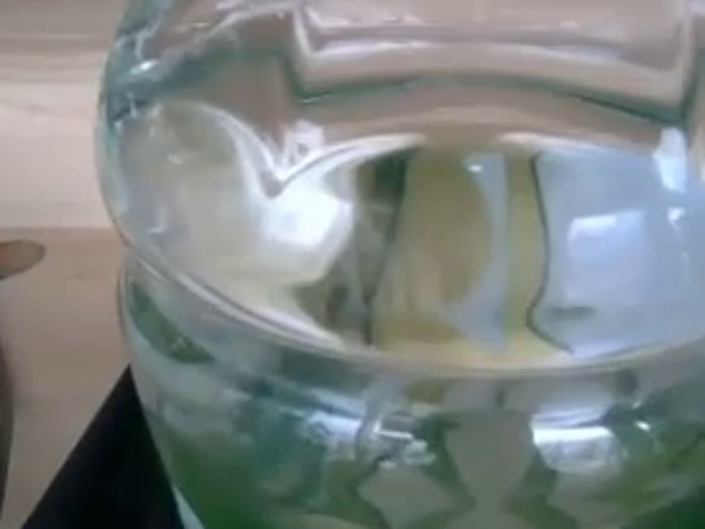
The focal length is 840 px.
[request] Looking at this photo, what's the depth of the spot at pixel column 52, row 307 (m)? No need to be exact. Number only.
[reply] 0.42
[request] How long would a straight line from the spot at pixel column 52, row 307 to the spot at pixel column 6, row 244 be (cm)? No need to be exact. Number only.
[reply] 9
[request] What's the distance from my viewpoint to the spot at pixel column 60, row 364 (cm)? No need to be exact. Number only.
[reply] 38
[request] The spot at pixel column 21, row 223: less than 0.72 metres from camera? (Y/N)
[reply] Y
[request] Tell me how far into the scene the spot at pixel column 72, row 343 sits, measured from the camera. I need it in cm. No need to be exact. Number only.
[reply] 39
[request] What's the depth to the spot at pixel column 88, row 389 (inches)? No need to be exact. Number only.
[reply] 14
